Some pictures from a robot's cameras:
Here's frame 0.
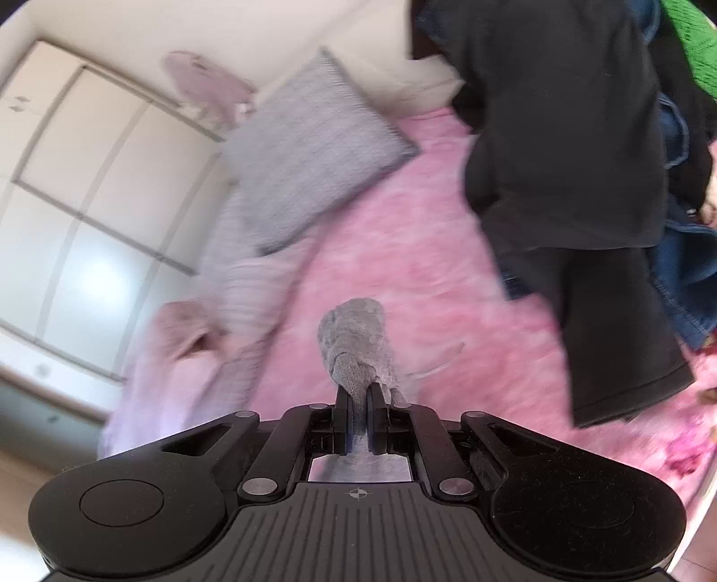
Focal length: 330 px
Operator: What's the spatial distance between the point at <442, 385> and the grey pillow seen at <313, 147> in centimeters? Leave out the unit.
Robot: 56.5
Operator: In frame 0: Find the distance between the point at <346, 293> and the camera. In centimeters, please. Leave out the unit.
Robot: 63.6
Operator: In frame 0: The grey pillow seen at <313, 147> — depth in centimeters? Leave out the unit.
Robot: 67.4
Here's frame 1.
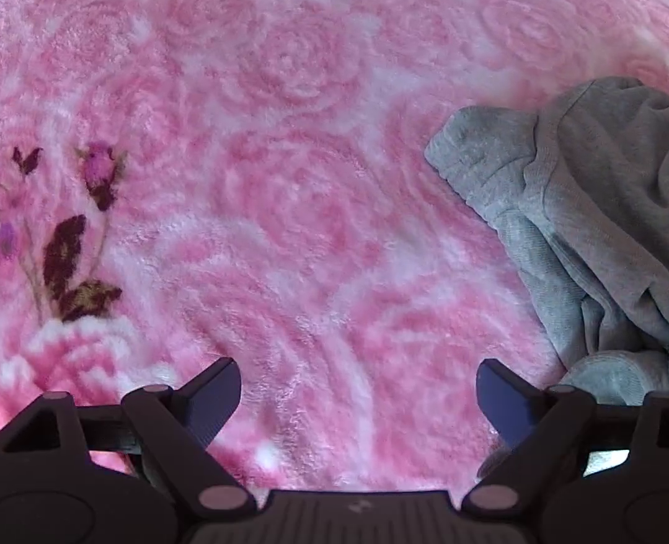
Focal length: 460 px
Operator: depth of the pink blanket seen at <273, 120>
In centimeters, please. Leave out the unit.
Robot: 30.3
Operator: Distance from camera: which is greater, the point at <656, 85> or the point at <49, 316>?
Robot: point at <656, 85>
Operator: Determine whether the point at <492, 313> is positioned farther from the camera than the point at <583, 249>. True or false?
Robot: True
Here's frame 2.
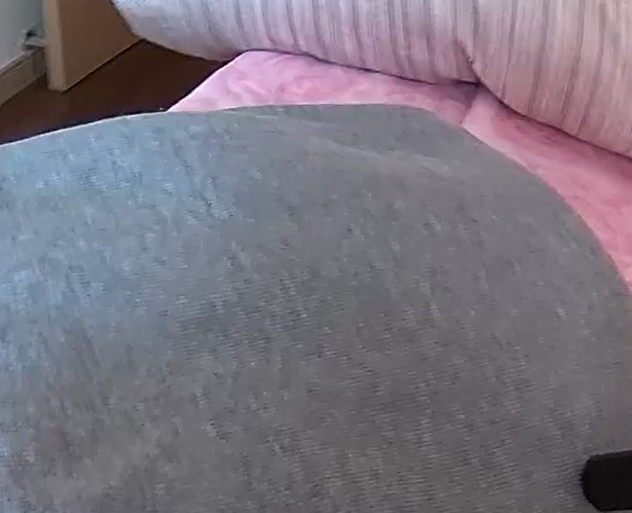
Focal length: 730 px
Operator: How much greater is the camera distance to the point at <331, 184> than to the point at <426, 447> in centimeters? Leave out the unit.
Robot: 8.6
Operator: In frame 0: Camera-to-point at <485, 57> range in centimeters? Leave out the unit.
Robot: 25.7
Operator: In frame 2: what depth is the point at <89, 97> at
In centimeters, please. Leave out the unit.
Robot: 162.5
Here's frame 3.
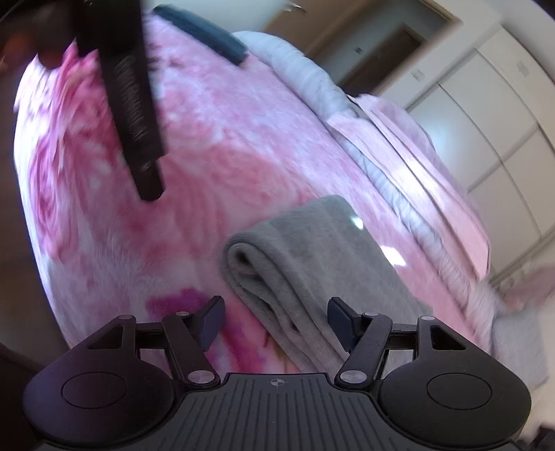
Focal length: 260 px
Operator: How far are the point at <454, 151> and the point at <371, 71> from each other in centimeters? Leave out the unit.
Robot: 184.9
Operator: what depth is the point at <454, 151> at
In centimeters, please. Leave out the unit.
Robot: 176.0
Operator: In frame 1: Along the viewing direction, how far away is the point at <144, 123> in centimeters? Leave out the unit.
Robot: 29.0
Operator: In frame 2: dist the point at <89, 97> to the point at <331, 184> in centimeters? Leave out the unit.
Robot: 147.4
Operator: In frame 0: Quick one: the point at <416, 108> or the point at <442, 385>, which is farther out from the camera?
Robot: point at <416, 108>
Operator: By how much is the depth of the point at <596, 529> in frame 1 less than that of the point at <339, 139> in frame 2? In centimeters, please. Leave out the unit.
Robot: 28.1
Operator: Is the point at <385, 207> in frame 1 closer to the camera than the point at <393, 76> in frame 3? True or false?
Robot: True
